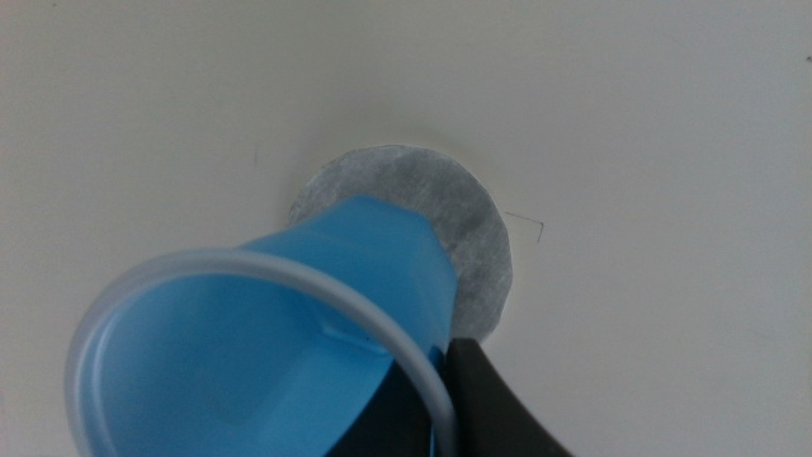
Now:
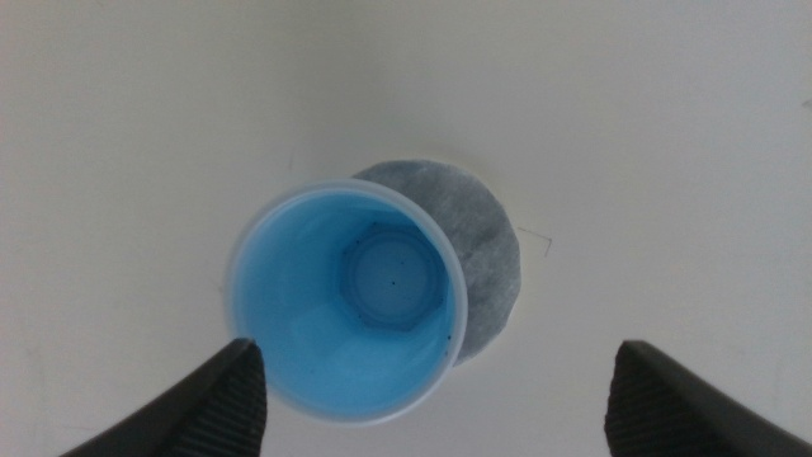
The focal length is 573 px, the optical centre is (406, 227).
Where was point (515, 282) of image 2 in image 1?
[506, 273]
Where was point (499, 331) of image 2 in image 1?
[491, 327]
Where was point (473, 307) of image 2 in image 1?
[461, 304]
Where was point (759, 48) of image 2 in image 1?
out of view
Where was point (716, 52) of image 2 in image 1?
out of view
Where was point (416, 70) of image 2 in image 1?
[382, 44]
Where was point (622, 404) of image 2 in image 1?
on the gripper
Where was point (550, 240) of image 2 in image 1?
[542, 225]
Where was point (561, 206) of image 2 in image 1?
[552, 186]
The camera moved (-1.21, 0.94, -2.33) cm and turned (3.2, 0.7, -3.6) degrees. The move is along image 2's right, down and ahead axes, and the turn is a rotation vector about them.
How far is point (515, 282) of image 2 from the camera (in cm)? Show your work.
Match in image 1: (506, 273)
Lens distortion: small
With the camera's turn undone = (506, 273) rotated by (-3.2, -0.7, 3.6) degrees = (495, 311)
Parallax in y = 311 - 282 = 29 px
Pixels from centre = 311 - 227 = 84 px
Depth = (focal length · move down - pixels from centre · move ahead) / parallax = (573 · 0.94 - 84 · (-2.33)) / 29 = (538.62 - (-195.72)) / 29 = 734.34 / 29 = 25.3 cm
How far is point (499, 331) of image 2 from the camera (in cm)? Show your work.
Match in image 1: (491, 327)
Lens distortion: small
With the camera's turn undone = (491, 327) rotated by (-3.2, -0.7, 3.6) degrees = (477, 365)
Parallax in y = 365 - 331 = 34 px
Pixels from centre = 365 - 227 = 138 px
Depth = (focal length · move down - pixels from centre · move ahead) / parallax = (573 · 0.94 - 138 · (-2.33)) / 34 = (538.62 - (-321.54)) / 34 = 860.16 / 34 = 25.3 cm
